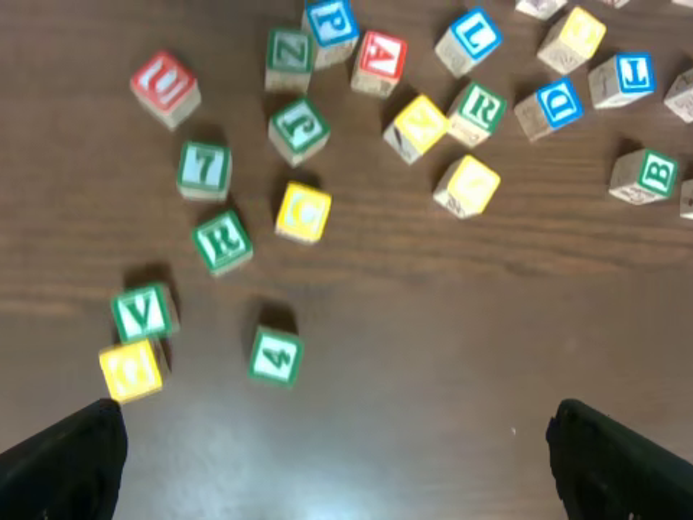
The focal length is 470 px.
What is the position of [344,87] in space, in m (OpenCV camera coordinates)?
(-0.002, -0.126, 0.344)

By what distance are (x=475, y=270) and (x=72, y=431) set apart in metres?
0.313

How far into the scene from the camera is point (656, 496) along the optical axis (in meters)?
0.065

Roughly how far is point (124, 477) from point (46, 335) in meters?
0.105

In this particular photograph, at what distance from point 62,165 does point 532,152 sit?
34.0 cm

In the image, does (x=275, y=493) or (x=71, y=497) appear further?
(x=275, y=493)

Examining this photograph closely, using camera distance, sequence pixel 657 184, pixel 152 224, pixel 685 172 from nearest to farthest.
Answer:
pixel 152 224 → pixel 657 184 → pixel 685 172

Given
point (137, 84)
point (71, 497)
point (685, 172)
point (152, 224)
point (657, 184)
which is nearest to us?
point (71, 497)

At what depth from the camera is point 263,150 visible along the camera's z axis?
330mm

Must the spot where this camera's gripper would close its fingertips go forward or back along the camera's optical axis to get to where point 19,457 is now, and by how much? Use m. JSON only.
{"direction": "back", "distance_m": 0.028}

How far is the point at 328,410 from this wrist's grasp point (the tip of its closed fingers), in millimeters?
245

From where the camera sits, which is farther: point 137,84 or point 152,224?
point 152,224

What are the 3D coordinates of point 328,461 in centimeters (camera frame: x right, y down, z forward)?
(-1.3, 14.1, 32.7)

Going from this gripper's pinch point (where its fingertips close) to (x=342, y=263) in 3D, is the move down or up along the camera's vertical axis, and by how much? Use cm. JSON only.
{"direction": "up", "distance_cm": 3.1}

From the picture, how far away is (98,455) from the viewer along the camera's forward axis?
0.085 metres

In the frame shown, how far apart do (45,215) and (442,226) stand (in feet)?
0.899

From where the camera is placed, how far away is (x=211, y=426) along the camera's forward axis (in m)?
0.313

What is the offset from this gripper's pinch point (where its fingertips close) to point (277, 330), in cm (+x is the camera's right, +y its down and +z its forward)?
(-4.4, 1.5, 23.0)

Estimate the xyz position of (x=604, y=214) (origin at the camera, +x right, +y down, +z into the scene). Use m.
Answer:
(0.206, -0.036, 0.379)

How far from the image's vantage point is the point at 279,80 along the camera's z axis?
318mm

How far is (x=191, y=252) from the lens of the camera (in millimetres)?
317

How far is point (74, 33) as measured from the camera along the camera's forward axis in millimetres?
310

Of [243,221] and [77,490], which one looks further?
[243,221]

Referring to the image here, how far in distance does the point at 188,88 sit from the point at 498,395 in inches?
12.02

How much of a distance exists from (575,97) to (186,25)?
0.930 feet

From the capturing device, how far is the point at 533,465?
0.356 m

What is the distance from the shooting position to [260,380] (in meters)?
0.321
